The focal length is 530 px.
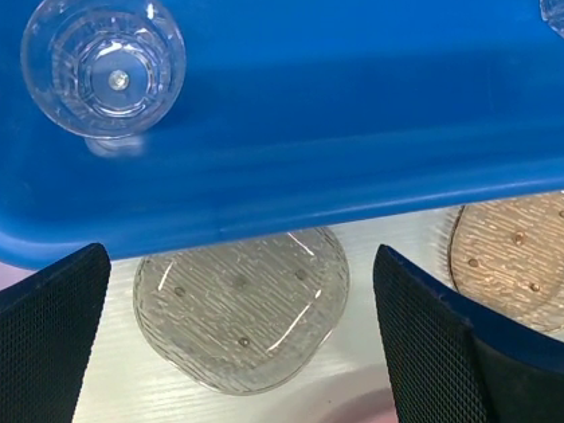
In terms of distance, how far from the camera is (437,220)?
16.53 inches

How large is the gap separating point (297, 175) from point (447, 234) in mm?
138

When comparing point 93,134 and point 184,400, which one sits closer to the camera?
point 93,134

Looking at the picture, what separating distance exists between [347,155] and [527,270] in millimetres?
186

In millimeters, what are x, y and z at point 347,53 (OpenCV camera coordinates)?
(48, -117, 387)

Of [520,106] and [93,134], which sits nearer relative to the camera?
[93,134]

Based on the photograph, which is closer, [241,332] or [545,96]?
[241,332]

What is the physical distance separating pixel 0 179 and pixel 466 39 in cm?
34.4

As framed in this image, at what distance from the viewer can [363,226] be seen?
0.407 m

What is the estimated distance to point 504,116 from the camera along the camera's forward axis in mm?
422

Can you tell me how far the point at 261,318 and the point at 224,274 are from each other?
0.144 feet

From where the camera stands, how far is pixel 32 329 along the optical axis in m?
0.098

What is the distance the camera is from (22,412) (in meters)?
0.094

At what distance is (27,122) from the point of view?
26.4 cm

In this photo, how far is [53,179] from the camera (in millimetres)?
284

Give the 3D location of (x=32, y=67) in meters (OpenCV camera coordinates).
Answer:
(-0.130, -0.075, 0.267)

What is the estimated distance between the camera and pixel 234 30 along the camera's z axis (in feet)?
1.201

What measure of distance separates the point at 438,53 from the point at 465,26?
0.031 metres

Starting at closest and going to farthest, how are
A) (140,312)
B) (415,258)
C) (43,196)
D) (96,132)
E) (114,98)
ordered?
(43,196)
(96,132)
(114,98)
(140,312)
(415,258)

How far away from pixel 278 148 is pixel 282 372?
0.169 metres

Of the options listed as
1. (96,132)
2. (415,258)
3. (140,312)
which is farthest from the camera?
(415,258)

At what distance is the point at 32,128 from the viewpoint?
272 mm

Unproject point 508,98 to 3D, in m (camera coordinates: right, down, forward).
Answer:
(0.179, -0.090, 0.421)
